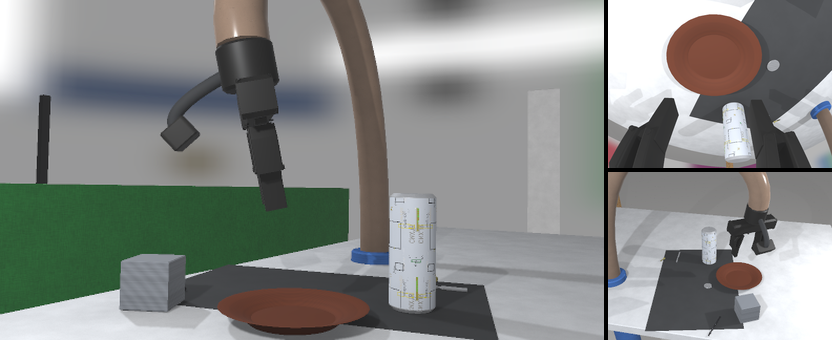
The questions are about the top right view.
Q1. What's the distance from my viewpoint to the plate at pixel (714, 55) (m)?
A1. Approximately 0.198m.

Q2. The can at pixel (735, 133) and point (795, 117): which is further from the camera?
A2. Point (795, 117).

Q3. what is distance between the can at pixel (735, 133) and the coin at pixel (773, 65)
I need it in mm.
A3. Approximately 151mm.

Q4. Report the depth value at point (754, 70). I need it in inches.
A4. Approximately 8.1in.

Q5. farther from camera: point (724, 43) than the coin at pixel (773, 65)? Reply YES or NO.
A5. NO.

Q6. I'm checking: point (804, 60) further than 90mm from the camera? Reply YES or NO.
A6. YES.

